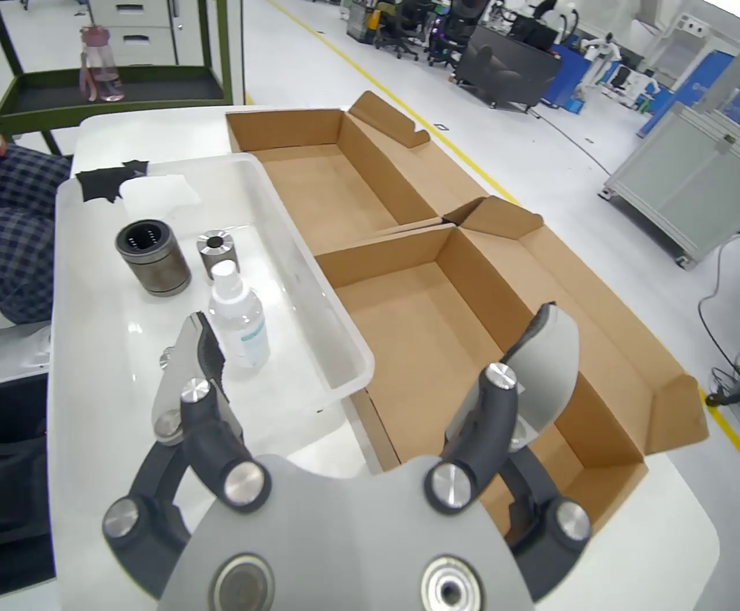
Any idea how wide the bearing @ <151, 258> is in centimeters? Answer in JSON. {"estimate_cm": 5.1}
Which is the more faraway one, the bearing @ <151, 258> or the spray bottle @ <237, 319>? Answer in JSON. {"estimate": "bearing"}
